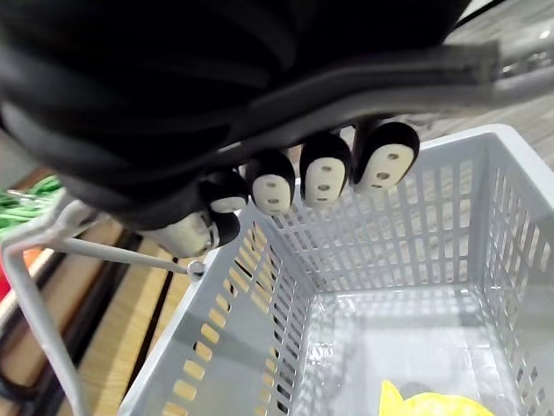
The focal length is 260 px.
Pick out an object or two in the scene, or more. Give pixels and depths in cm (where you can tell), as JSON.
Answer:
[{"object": "pale grey plastic basket", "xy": [252, 330], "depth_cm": 26.9}, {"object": "produce stand", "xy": [112, 304]}]

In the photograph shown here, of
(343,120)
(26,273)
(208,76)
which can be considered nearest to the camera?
(208,76)

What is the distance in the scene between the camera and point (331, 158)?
0.079 m

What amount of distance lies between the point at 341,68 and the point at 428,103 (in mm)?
23

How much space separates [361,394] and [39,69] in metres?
0.354

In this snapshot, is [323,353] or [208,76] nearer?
[208,76]

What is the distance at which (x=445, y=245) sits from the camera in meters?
0.291

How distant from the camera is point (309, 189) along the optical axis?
3.66 inches

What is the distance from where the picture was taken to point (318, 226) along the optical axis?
322 millimetres

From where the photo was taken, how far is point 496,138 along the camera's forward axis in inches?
8.09

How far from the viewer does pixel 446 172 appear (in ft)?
0.799

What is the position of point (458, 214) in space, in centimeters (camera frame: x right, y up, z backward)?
(17.8, -0.6, -26.3)

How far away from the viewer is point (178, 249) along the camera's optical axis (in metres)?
0.091

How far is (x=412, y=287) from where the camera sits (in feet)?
1.112

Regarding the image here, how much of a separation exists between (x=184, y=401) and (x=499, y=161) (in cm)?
29.4

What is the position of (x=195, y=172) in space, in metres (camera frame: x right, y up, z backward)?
(-0.020, 0.009, -0.065)

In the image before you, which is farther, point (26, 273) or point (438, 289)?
point (438, 289)

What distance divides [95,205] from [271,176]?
0.048 m
